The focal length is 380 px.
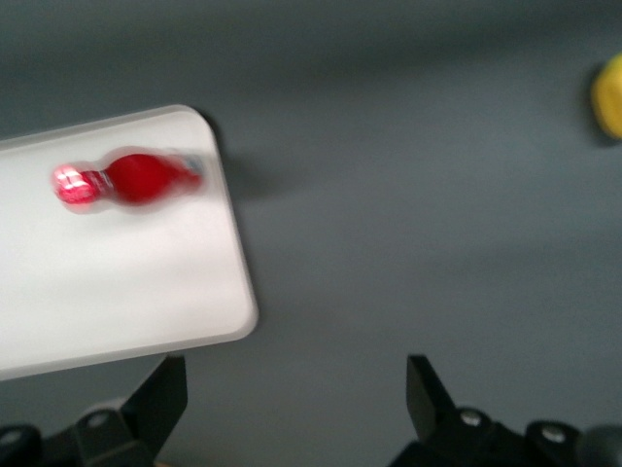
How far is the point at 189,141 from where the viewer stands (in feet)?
1.349

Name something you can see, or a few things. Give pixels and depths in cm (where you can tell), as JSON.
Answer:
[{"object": "bottle", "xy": [131, 178], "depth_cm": 28.0}, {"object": "lemon", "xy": [610, 94]}]

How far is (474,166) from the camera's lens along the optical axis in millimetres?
416

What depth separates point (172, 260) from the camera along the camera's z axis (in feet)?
1.441

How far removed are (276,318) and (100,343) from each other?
0.223 meters

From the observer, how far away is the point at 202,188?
42.1 centimetres

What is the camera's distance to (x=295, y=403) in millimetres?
480

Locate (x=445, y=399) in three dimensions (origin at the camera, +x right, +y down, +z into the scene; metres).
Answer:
(0.037, 0.047, 0.106)

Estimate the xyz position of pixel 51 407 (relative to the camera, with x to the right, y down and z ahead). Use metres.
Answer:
(-0.346, 0.227, 0.485)

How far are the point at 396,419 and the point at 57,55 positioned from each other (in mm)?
581

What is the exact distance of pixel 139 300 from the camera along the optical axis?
1.476 feet

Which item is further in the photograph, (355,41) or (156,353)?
(156,353)

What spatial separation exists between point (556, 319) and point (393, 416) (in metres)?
0.236

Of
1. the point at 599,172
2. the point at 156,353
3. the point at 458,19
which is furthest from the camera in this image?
the point at 156,353

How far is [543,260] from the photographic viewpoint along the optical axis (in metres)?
0.437

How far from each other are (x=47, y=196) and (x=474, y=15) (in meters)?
0.508

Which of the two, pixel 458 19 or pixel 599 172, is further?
pixel 599 172

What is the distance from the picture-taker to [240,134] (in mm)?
412
